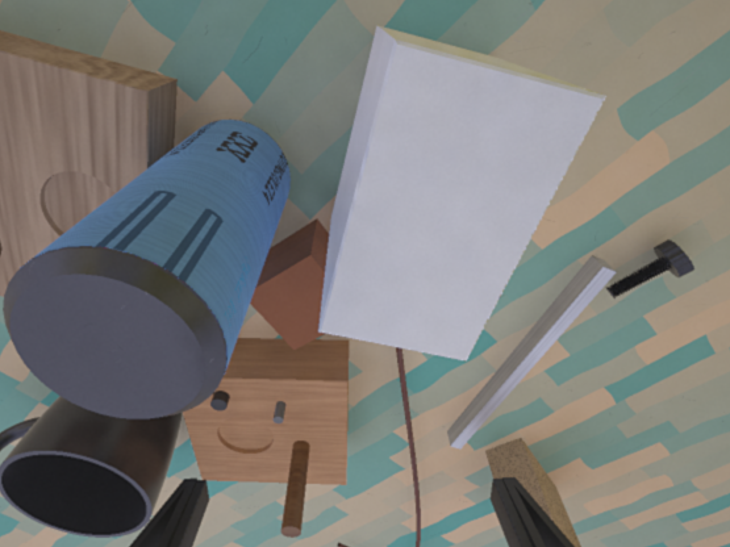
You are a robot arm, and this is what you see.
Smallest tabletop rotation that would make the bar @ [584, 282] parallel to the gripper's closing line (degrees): 67
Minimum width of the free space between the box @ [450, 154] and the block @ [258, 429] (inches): 3
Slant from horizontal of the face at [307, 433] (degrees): 0
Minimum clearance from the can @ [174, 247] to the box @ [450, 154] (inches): 1
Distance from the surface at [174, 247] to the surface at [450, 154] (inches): 3
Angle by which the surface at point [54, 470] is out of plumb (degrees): 3
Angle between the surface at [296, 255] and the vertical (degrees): 1
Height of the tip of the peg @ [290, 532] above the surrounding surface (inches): 2
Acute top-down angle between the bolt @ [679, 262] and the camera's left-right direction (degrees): 40
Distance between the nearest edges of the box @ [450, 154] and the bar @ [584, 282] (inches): 3
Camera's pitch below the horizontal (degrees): 59
